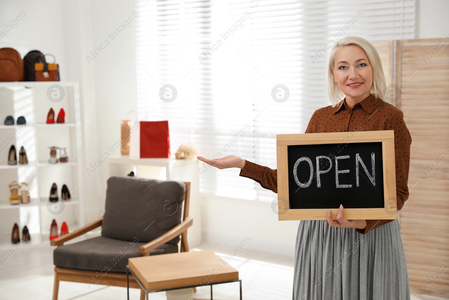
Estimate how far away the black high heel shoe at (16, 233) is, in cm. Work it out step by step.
Edges: (15, 223), (15, 244)
Actual span parallel to the image plane ≈ 22.6 cm
Span in the image = 244 − 223 = 21 px
Focal length ≈ 400 px
Distance from the camera = focal length × actual span / span in the image = 400 × 22.6 / 21 = 430.5 cm
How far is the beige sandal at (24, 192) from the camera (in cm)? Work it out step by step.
Edges: (23, 182), (26, 203)
Actual span parallel to the image plane ≈ 23.0 cm
Span in the image = √((26 − 23)² + (203 − 182)²) = 21 px
Distance from the camera = focal length × actual span / span in the image = 400 × 23.0 / 21 = 438.1 cm
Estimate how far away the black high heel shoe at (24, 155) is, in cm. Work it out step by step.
Edges: (22, 146), (23, 164)
Actual span parallel to the image plane ≈ 19.5 cm
Span in the image = √((23 − 22)² + (164 − 146)²) = 18 px
Distance from the camera = focal length × actual span / span in the image = 400 × 19.5 / 18 = 433.3 cm
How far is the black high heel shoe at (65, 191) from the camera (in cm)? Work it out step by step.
Edges: (65, 184), (65, 200)
Actual span parallel to the image plane ≈ 17.6 cm
Span in the image = 200 − 184 = 16 px
Distance from the camera = focal length × actual span / span in the image = 400 × 17.6 / 16 = 440.0 cm
